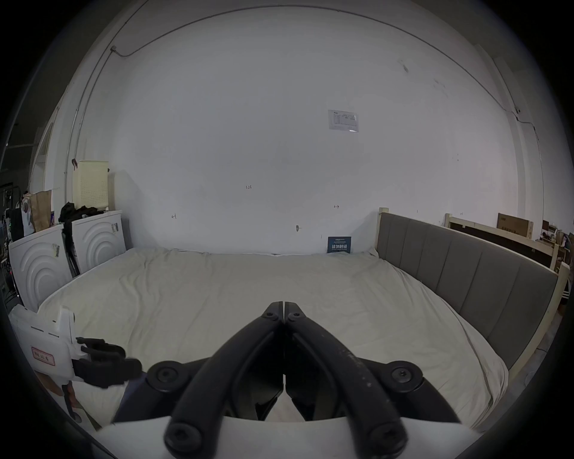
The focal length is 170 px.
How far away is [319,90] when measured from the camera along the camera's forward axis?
96.2 centimetres

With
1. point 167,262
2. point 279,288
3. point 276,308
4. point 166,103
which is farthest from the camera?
point 166,103

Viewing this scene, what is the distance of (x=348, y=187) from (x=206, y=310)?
3.620 ft

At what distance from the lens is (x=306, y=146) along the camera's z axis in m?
1.06

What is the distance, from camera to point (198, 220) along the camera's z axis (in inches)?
45.78

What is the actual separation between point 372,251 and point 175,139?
1.72m

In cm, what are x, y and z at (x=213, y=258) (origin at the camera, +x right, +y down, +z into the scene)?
(-47.5, 18.4, 102.6)

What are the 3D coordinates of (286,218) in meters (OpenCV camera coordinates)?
(-0.002, -0.077, 1.160)

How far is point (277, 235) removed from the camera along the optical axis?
1.18m

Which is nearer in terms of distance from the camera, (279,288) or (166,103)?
(279,288)

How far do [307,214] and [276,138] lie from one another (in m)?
0.57

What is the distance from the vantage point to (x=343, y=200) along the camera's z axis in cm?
113.3

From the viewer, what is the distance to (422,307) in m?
0.45

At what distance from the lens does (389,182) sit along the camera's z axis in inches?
43.30

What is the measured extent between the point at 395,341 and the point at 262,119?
137.2 centimetres

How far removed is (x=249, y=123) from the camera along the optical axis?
1.02 m

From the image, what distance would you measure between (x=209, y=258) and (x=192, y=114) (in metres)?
1.12

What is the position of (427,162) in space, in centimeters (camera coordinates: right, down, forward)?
(119.9, -57.9, 104.8)

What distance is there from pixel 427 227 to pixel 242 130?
4.099ft

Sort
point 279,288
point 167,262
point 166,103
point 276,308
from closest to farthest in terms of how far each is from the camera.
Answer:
1. point 276,308
2. point 279,288
3. point 167,262
4. point 166,103

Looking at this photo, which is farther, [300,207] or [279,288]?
[300,207]

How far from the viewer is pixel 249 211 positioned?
3.775 feet

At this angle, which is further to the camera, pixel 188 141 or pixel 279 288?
pixel 188 141
